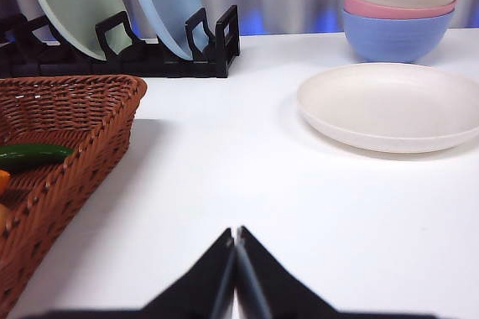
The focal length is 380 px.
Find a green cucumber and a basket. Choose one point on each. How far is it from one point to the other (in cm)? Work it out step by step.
Green cucumber: pixel (14, 157), depth ~ 33.8 cm
Basket: pixel (83, 112), depth ~ 41.4 cm
Offset across the image ~ 5.8 cm
Depth offset = 41.4 - 33.8 = 7.6 cm
Straight-line distance = sqrt(offset across the image**2 + depth offset**2) = sqrt(5.8**2 + 7.6**2) = 9.6 cm
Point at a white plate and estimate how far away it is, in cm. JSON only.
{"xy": [379, 107], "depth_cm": 43.8}
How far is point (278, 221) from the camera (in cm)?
29.8
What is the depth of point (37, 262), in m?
0.267
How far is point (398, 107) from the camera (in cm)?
43.4
